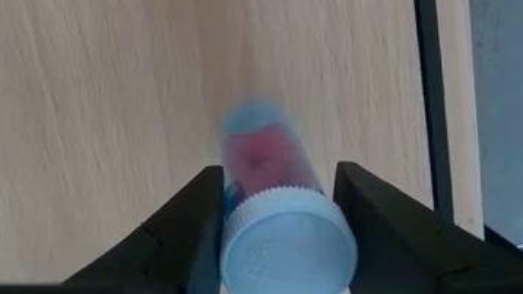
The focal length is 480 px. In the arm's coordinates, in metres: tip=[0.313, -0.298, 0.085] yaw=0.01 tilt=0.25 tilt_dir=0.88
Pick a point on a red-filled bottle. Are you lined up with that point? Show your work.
Red-filled bottle: pixel (276, 223)
Going straight down, the gripper lands at: (275, 183)
Gap right in the picture ≈ -0.006 m
Gap up in the picture ≈ 0.001 m
Picture right, in the arm's axes = (cos(yaw), sin(yaw)) = (cos(0.01), sin(0.01)) = (1.000, 0.010)
Picture up, in the arm's axes = (-sin(yaw), cos(yaw)) = (-0.010, 1.000)
Move = gap right × picture right + gap up × picture up = -0.006 × (1.000, 0.010) + 0.001 × (-0.010, 1.000) = (-0.006, 0.001) m
Goal = tip + move = (0.313, -0.298) + (-0.006, 0.001) = (0.307, -0.297) m
Length of the move = √((-0.006)² + 0.001²) = 0.006 m
Lined up (within 0.02 m)? 0.006 < 0.02, so yes
